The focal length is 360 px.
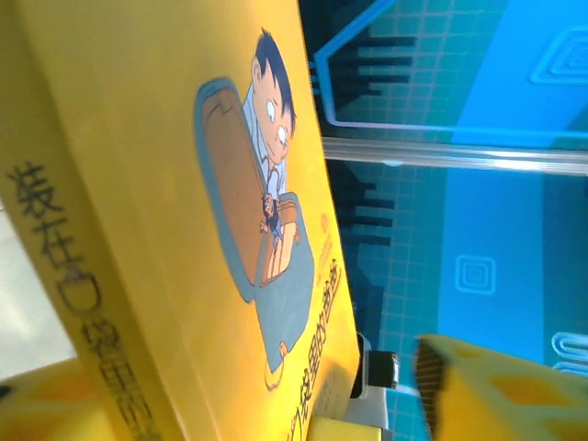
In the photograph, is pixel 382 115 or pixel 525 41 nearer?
pixel 525 41

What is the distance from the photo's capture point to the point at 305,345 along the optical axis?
13.7cm

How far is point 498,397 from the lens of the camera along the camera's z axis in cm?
6.2

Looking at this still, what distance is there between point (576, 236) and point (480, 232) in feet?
0.596

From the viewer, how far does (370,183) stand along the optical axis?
830 mm

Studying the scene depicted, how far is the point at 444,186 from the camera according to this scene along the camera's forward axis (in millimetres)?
793

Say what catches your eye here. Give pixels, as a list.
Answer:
- yellow book (184, 229)

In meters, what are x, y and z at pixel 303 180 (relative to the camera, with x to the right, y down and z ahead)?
(0.004, -0.016, 0.144)

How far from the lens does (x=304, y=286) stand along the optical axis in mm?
138

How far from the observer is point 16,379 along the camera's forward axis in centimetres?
6.7

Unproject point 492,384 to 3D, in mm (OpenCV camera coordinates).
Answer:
(37, 30, 65)

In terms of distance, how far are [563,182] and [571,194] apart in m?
0.029

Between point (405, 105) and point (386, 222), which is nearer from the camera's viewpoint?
point (405, 105)

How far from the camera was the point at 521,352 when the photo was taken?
0.678 metres

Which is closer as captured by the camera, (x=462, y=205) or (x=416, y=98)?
(x=416, y=98)

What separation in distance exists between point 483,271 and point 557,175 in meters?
0.262

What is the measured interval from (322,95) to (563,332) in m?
0.649

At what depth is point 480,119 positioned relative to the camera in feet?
2.281
